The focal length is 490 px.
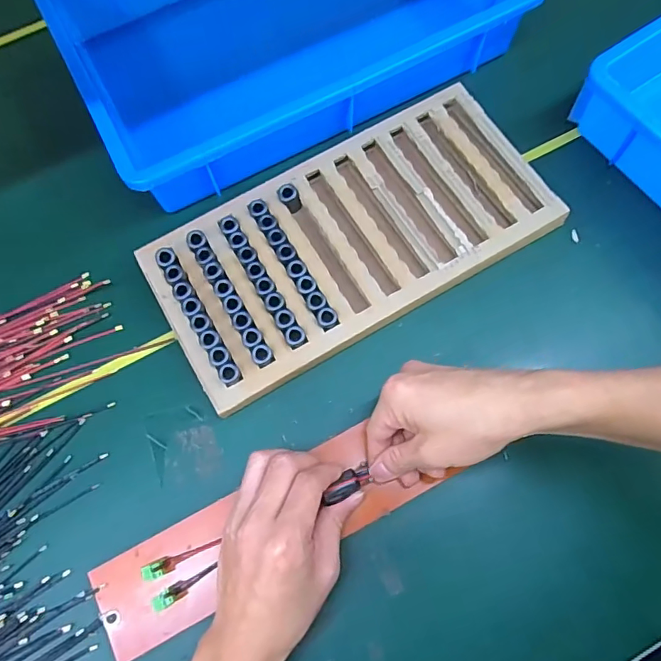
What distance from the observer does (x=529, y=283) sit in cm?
45.4

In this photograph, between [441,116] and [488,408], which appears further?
[441,116]

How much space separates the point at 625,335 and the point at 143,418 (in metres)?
0.441

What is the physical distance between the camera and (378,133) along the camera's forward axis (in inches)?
18.67

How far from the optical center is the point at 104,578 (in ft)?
1.244

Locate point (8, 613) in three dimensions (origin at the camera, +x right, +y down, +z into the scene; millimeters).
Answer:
(-245, 216, 376)

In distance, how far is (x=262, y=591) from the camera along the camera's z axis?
31.5 cm

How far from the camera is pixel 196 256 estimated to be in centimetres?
44.1

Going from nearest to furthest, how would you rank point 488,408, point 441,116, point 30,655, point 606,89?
point 488,408 → point 30,655 → point 606,89 → point 441,116

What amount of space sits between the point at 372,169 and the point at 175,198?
0.189 meters

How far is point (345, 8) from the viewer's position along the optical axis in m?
0.555

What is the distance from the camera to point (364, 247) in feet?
1.521

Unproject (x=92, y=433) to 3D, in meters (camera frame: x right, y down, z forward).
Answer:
(-0.204, 0.088, 0.423)

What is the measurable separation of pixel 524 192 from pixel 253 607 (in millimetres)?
411

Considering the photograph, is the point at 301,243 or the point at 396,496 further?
the point at 301,243

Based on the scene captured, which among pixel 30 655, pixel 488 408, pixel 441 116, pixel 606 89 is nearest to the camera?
pixel 488 408

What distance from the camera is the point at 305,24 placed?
0.557m

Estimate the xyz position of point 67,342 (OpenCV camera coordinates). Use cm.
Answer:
(-23.9, 1.1, 44.9)

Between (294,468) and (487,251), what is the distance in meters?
0.251

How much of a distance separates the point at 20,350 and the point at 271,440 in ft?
0.801

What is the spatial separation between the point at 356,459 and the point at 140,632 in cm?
20.3

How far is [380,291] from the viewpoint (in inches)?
16.88
